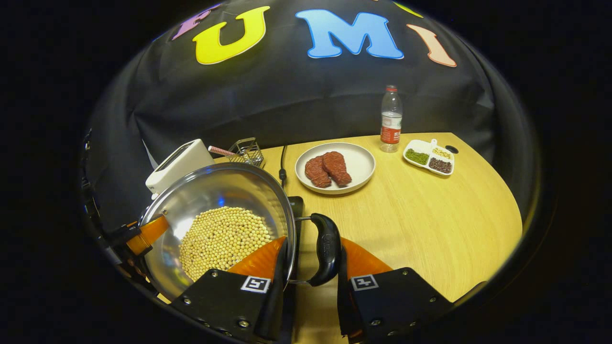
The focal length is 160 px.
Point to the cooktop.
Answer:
(297, 203)

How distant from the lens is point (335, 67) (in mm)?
375

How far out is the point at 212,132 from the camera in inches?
20.18

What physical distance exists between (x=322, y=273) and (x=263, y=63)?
593 millimetres

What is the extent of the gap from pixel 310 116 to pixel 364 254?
50.5 cm

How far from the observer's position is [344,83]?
41.2cm

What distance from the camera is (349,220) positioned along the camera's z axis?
0.275m

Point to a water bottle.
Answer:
(390, 119)

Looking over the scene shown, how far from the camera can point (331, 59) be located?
0.355m

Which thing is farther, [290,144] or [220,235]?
[290,144]

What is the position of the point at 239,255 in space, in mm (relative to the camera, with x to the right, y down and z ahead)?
(-85, 113, 155)

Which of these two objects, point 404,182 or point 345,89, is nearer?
point 404,182

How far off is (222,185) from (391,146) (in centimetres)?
44.6

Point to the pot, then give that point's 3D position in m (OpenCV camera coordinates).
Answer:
(215, 191), at (-0.151, 0.030, 0.220)

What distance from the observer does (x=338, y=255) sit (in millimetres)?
99

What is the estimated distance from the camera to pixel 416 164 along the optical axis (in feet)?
1.109

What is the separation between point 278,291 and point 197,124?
2.176 feet

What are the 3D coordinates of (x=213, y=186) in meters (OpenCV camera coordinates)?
(-0.152, 0.020, 0.218)

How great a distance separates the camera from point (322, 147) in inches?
18.09
